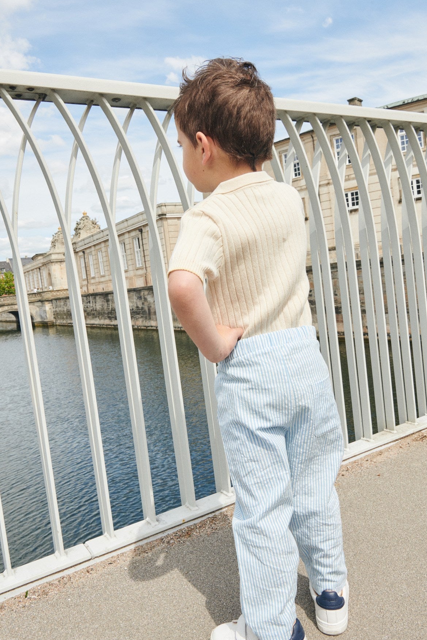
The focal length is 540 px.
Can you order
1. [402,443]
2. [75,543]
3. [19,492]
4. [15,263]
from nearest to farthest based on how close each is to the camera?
1. [15,263]
2. [402,443]
3. [75,543]
4. [19,492]

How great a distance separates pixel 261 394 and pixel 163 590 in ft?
3.31

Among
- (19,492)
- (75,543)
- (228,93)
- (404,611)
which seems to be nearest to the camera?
(228,93)

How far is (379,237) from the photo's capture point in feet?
89.8

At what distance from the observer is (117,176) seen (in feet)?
8.27

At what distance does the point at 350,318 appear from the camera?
3314mm

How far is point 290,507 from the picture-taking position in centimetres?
162

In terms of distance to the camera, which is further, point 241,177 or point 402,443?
point 402,443

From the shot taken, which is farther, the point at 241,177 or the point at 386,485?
the point at 386,485

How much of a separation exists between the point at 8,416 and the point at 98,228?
43.1 m

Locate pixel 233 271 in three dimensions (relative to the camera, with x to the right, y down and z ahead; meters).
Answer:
(0.06, -0.14, 1.52)

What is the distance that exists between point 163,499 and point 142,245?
30.2 meters

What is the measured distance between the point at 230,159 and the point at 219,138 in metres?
0.07

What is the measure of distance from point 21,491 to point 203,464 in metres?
2.11

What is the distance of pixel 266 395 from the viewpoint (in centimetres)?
152

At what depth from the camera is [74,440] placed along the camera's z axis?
322 inches

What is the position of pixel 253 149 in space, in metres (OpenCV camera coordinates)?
(0.11, -0.48, 1.52)

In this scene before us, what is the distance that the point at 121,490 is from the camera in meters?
5.92

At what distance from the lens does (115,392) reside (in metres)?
11.0

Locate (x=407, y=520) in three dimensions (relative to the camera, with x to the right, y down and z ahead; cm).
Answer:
(85, 88, 238)

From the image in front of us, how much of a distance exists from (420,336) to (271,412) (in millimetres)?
2434

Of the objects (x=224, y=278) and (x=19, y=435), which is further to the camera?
(x=19, y=435)

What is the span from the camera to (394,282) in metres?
3.51
